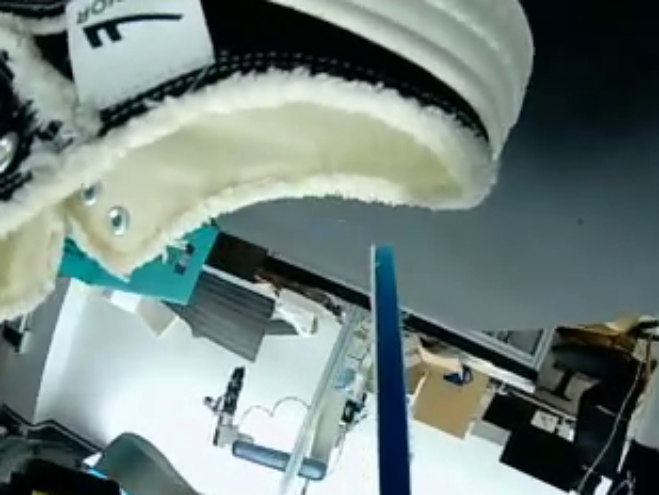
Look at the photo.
Query: What's the distance to the point at x=320, y=289 from the camera position? Tell me briefly.
Result: Maybe 4.7 feet.
Query: In this picture, how far from the camera is the point at x=67, y=395? Tell me briefly.
Result: Roughly 10.7 feet.
Query: Please tell me the depth of the point at x=231, y=308 as seen from the camera. Answer in a sentence.
Result: The point at x=231, y=308 sits about 10.3 feet away.
Query: Range to the point at x=133, y=425? Tell me briefly.
Result: Estimated at 10.3 feet.
Query: depth from camera for the point at x=436, y=190
Answer in a sentence.
Result: It's about 0.4 feet away.
Query: How far away from the viewer does the point at x=158, y=340 sit? Tell me briefly.
Result: Around 10.6 feet.
Query: How far into the scene is the point at x=158, y=333, counting from the camera? Tell me briefly.
Result: Looks like 10.4 feet.
